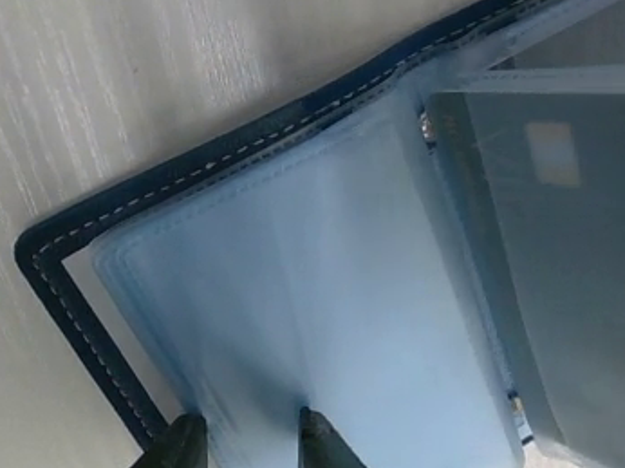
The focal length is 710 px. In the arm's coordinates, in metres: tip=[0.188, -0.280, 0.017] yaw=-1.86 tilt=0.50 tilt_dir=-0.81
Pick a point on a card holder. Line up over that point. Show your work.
Card holder: pixel (302, 261)
Going straight down, the gripper lands at: (250, 429)
Offset right in the picture ≈ 0.009 m
Offset up in the picture ≈ 0.038 m
Picture right, in the arm's axes = (cos(yaw), sin(yaw)) = (cos(-1.86), sin(-1.86)) = (-0.285, -0.958)
Picture up, in the arm's axes = (-sin(yaw), cos(yaw)) = (0.958, -0.285)
Move = offset right × picture right + offset up × picture up = 0.009 × (-0.285, -0.958) + 0.038 × (0.958, -0.285) = (0.034, -0.019) m
Goal = tip + move = (0.188, -0.280) + (0.034, -0.019) = (0.222, -0.299) m
Length of the move = √(0.034² + (-0.019)²) = 0.039 m
Lined up before moving (within 0.02 m)? 0.039 ≥ 0.02, so no
